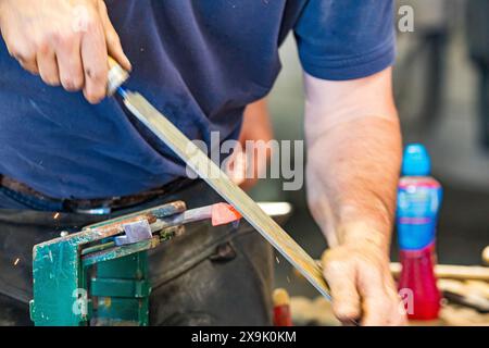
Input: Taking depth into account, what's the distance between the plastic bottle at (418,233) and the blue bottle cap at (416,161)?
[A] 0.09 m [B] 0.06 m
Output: A
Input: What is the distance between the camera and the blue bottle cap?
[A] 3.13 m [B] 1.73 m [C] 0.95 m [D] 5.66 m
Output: B
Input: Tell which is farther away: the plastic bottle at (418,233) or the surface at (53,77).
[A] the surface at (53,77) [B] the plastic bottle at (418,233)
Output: B
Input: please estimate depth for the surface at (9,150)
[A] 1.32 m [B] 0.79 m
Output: A
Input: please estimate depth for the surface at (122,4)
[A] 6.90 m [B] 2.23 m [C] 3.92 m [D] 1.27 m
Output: D
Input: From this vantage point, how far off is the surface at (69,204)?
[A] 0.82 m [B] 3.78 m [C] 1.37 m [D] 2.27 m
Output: C
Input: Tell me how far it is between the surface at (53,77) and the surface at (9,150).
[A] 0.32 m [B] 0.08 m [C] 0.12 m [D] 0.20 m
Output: D
